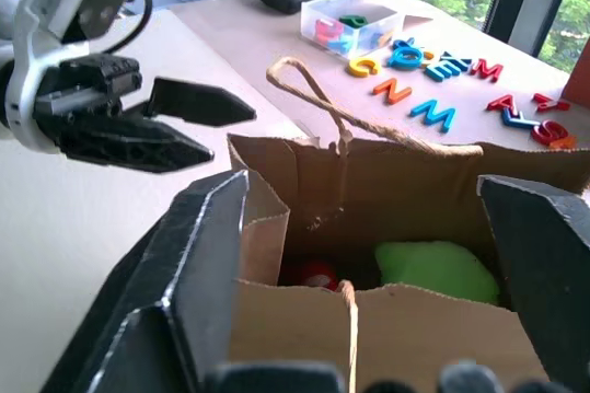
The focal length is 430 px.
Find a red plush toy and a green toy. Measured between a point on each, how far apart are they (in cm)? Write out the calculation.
Red plush toy: at (312, 276), depth ≈ 30.1 cm
Green toy: at (435, 269), depth ≈ 28.2 cm
Offset across the image ≈ 8.2 cm
Depth offset = 30.1 - 28.2 = 1.9 cm
Straight-line distance = √(offset across the image² + depth offset²) = √(8.2² + 1.9²) = 8.4 cm
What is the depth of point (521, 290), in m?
0.088
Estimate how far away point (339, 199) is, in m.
0.281
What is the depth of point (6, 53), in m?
0.256
